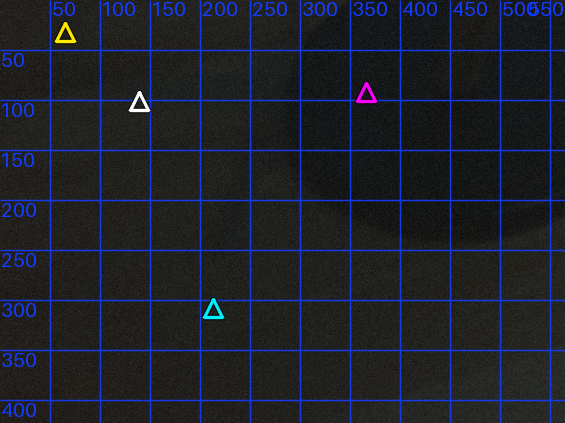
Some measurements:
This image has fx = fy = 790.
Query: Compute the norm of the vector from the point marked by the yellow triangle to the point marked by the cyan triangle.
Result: 19.1 centimetres.
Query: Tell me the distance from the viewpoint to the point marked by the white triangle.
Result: 39.5 centimetres.
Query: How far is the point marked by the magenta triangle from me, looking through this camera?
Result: 36.6 centimetres.
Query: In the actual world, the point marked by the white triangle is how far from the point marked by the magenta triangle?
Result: 11.3 centimetres.
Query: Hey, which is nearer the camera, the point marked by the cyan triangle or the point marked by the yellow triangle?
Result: The point marked by the cyan triangle.
